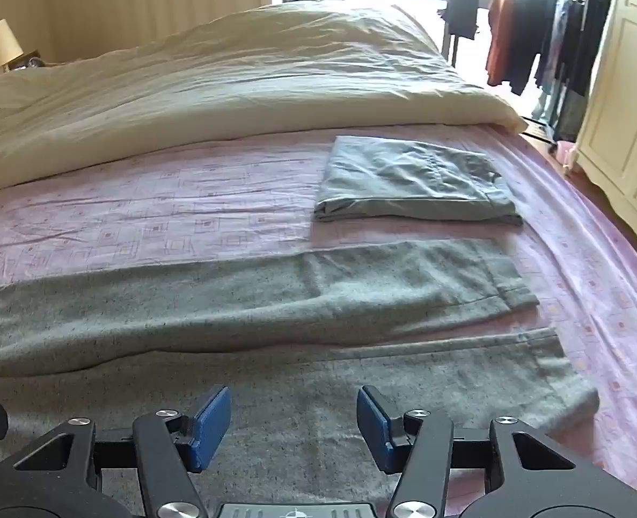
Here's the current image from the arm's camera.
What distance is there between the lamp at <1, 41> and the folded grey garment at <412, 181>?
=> 199.9 cm
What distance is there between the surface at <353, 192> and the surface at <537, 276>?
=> 29.1 cm
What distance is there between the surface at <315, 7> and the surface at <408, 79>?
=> 50.9 cm
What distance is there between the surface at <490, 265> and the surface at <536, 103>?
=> 248.5 cm
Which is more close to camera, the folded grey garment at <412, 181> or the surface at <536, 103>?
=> the folded grey garment at <412, 181>
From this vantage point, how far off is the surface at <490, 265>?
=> 50.6 cm
